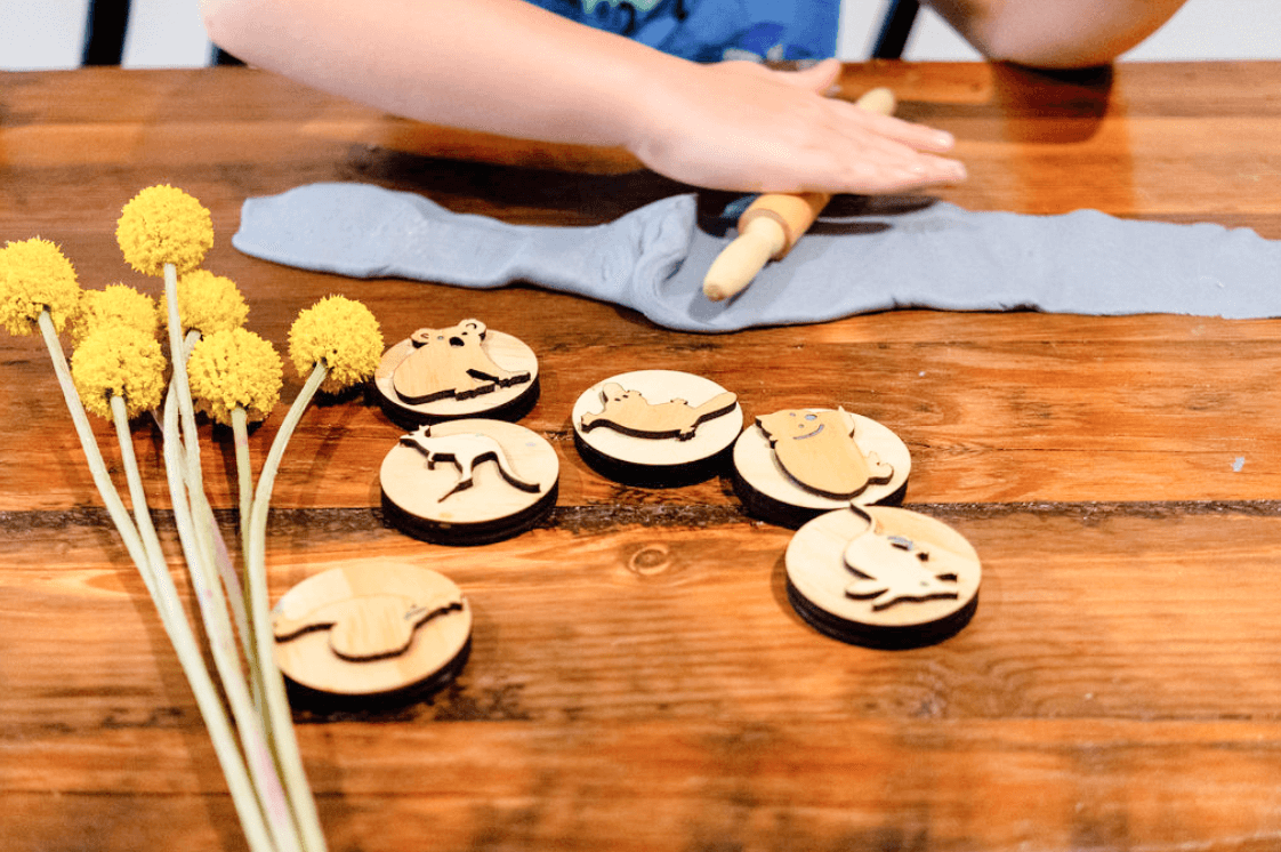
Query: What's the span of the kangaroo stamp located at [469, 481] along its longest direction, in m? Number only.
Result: 0.068
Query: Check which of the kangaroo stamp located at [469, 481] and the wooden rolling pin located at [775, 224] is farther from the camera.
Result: wooden rolling pin
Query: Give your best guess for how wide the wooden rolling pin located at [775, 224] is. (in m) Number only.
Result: 0.029
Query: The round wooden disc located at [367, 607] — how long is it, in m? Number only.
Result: 0.066
